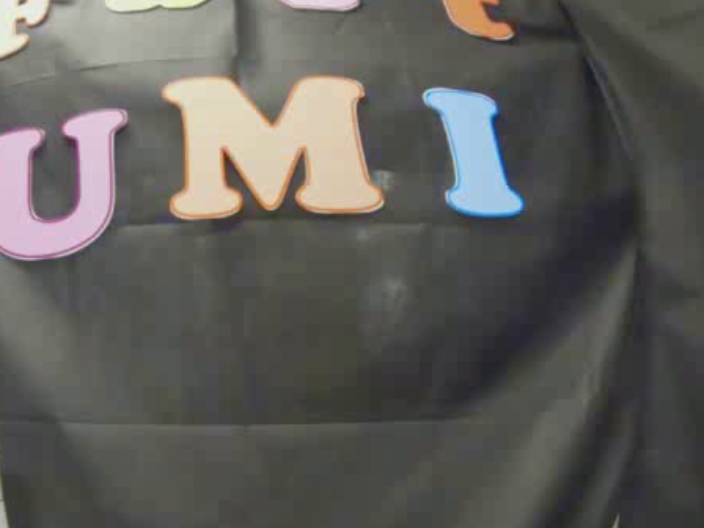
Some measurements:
the black cloth wall at (300, 374) camera distance - 741 mm
distance camera to point (209, 458) - 684 mm
point (109, 437) depth - 668 mm
point (313, 198) depth estimate - 799 mm
point (560, 96)/point (227, 418) farther from lens - point (560, 96)
depth at point (326, 437) - 724 mm
point (183, 233) depth from viewpoint - 764 mm
distance from the black cloth wall at (300, 374) to point (560, 96) - 827 mm
